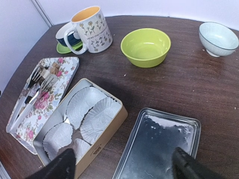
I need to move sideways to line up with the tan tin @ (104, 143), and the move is 3.3 cm to the left.
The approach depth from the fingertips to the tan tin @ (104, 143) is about 9.4 cm.
